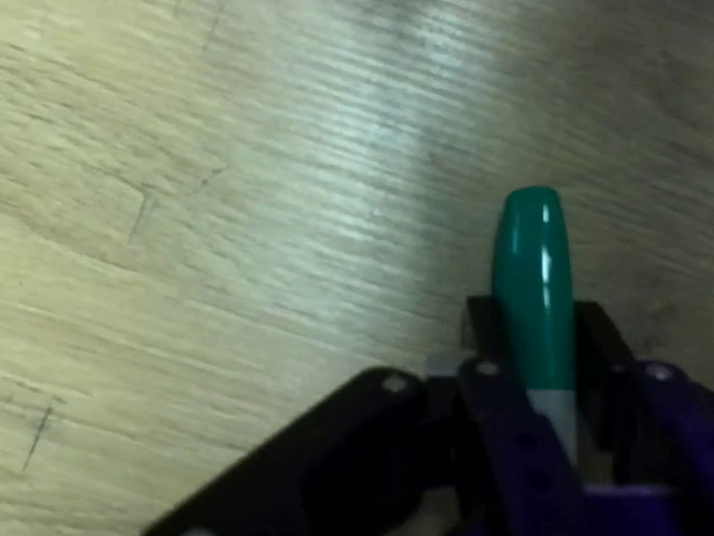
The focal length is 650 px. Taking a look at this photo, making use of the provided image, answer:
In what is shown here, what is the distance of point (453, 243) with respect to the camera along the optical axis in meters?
0.182

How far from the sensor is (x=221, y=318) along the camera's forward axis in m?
0.183

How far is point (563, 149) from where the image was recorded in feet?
0.599

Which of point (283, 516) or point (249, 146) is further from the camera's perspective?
point (249, 146)

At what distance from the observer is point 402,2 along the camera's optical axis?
190mm

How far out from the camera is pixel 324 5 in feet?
0.628

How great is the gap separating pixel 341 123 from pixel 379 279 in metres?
0.046

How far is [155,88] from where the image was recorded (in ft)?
0.633

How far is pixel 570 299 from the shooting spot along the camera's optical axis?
15.8cm

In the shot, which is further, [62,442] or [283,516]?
[62,442]

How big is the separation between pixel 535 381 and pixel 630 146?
0.254 feet

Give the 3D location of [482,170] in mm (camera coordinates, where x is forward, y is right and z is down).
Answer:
(184, 36, -28)

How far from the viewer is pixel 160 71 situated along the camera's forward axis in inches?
7.62

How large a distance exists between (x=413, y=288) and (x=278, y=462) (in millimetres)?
90

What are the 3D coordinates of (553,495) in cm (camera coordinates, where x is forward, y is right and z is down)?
(8.3, 2.6, 3.0)

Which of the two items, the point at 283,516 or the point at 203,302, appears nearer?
the point at 283,516

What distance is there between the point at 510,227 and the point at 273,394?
0.078 m

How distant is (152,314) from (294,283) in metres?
0.040

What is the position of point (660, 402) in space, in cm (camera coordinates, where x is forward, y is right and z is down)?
(11.2, 5.3, 2.4)

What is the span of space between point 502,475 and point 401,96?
0.414ft

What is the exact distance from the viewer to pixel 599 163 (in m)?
0.182
